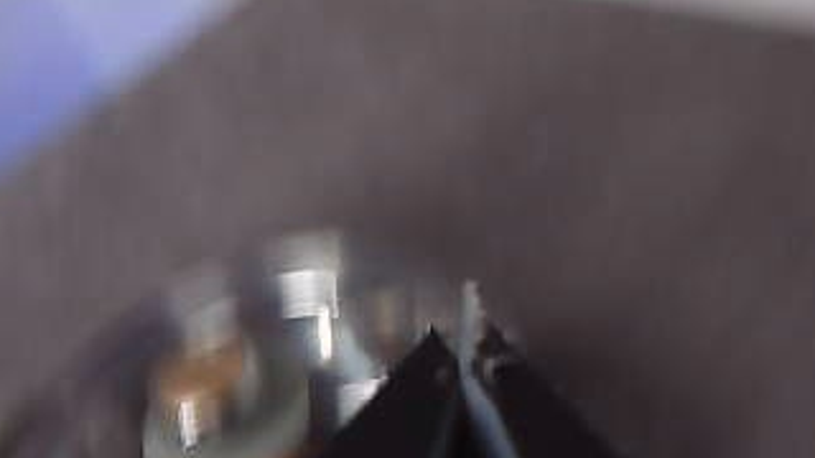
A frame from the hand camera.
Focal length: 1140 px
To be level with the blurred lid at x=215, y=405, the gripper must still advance 10.6 in.
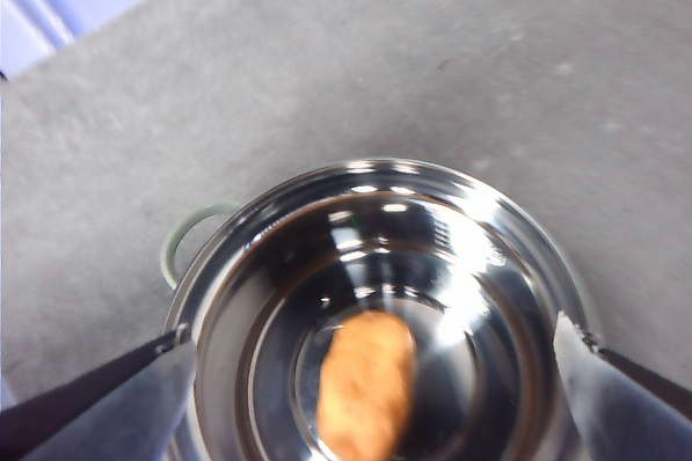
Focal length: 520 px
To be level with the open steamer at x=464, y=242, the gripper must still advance 7.6 in.
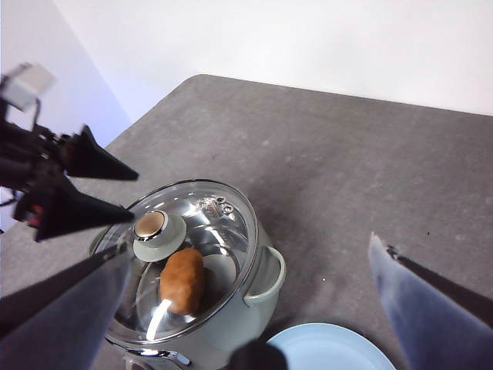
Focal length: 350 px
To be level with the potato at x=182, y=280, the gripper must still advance 10.4 in.
